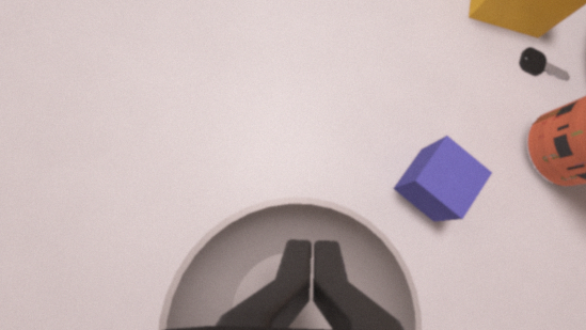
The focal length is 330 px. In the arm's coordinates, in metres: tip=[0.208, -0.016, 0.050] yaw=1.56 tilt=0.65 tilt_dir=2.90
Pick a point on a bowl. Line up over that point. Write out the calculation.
Bowl: pixel (257, 255)
Spot straight below the gripper: (292, 247)
Offset right in the picture ~ -0.019 m
Offset up in the picture ~ -0.004 m
Picture right, in the arm's axes = (cos(yaw), sin(yaw)) = (cos(1.56), sin(1.56)) = (0.011, 1.000)
Picture up, in the arm's axes = (-sin(yaw), cos(yaw)) = (-1.000, 0.011)
Move = offset right * picture right + offset up * picture up = -0.019 * (0.011, 1.000) + (-0.004) * (-1.000, 0.011) = (0.004, -0.019) m
New position = tip + move = (0.208, -0.016) + (0.004, -0.019) = (0.212, -0.035) m
Length of the move = sqrt(0.004**2 + (-0.019)**2) = 0.019 m
Lined up before moving (within 0.02 m)? 0.019 < 0.02, so yes
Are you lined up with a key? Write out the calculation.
Key: pixel (539, 64)
Spot straight below the gripper: (292, 247)
Offset right in the picture ~ 0.174 m
Offset up in the picture ~ 0.134 m
Picture right, in the arm's axes = (cos(yaw), sin(yaw)) = (cos(1.56), sin(1.56)) = (0.011, 1.000)
Picture up, in the arm's axes = (-sin(yaw), cos(yaw)) = (-1.000, 0.011)
Move = offset right * picture right + offset up * picture up = 0.174 * (0.011, 1.000) + 0.134 * (-1.000, 0.011) = (-0.132, 0.175) m
New position = tip + move = (0.208, -0.016) + (-0.132, 0.175) = (0.076, 0.159) m
Length of the move = sqrt((-0.132)**2 + 0.175**2) = 0.219 m
Lined up (within 0.02 m)? 0.219 >= 0.02, so no
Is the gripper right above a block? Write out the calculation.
Block: pixel (443, 181)
Spot straight below the gripper: (292, 247)
Offset right in the picture ~ 0.080 m
Offset up in the picture ~ 0.039 m
Picture right, in the arm's axes = (cos(yaw), sin(yaw)) = (cos(1.56), sin(1.56)) = (0.011, 1.000)
Picture up, in the arm's axes = (-sin(yaw), cos(yaw)) = (-1.000, 0.011)
Move = offset right * picture right + offset up * picture up = 0.080 * (0.011, 1.000) + 0.039 * (-1.000, 0.011) = (-0.038, 0.080) m
New position = tip + move = (0.208, -0.016) + (-0.038, 0.080) = (0.170, 0.064) m
Length of the move = sqrt((-0.038)**2 + 0.080**2) = 0.089 m
Lined up (within 0.02 m)? 0.089 >= 0.02, so no
